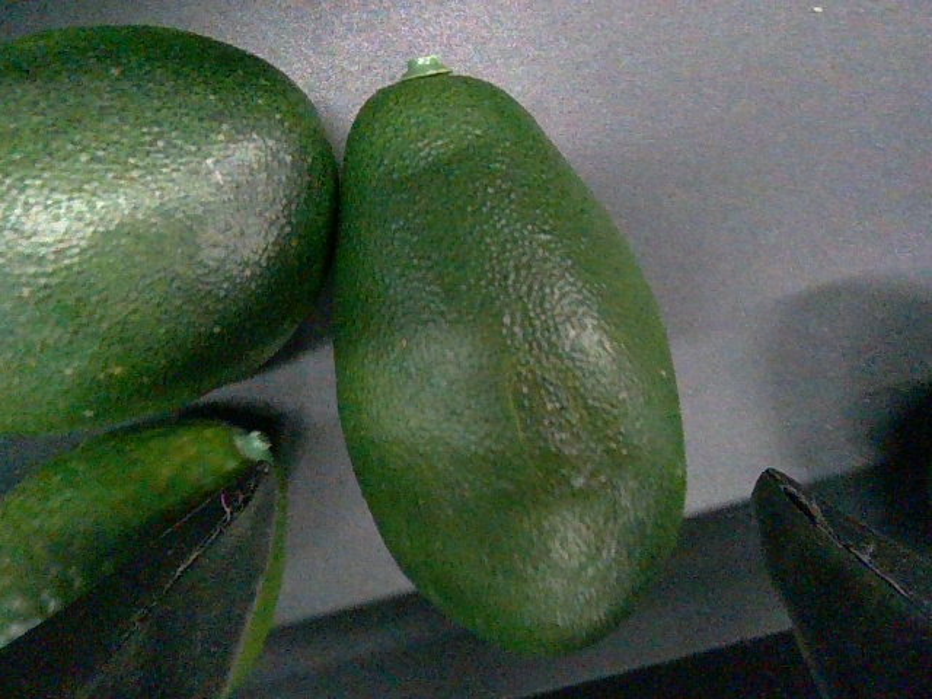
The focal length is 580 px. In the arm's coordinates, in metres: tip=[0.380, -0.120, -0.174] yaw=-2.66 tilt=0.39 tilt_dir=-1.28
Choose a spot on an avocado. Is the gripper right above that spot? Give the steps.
Avocado: at (510, 366)
Spot straight below the gripper: (511, 486)
Gap right in the image ~ -0.005 m
Gap up in the image ~ 0.025 m
Image right, in the arm's axes = (cos(yaw), sin(yaw)) = (cos(-2.66), sin(-2.66)) = (-0.886, -0.463)
Image up, in the arm's axes = (-sin(yaw), cos(yaw)) = (0.463, -0.886)
Move = gap right * image right + gap up * image up = -0.005 * (-0.886, -0.463) + 0.025 * (0.463, -0.886) = (0.016, -0.020) m
Target = tip + move = (0.380, -0.120) + (0.016, -0.020) = (0.396, -0.140) m
Distance to move = sqrt(0.016**2 + (-0.020)**2) = 0.026 m
Lined up (within 0.02 m)? 0.026 >= 0.02, so no
